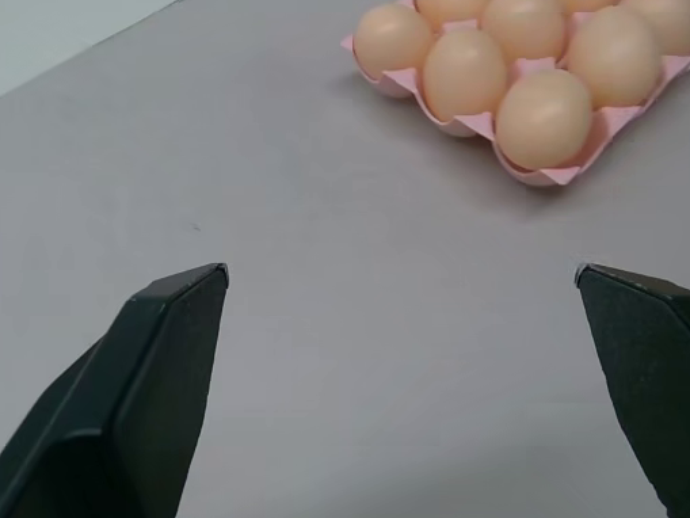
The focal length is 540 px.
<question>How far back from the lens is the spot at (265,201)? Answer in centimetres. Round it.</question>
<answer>The camera is 24 centimetres from the spot at (265,201).</answer>
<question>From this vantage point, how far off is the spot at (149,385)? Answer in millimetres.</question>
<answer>Close to 66 millimetres.</answer>
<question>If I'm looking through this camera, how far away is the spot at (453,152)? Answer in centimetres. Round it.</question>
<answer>Depth: 25 centimetres.</answer>
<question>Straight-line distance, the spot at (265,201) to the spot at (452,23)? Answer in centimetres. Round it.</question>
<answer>I'd say 13 centimetres.</answer>
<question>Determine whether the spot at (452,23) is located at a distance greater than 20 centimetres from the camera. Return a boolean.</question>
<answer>true</answer>
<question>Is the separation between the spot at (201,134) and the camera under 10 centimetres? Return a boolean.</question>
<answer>false</answer>
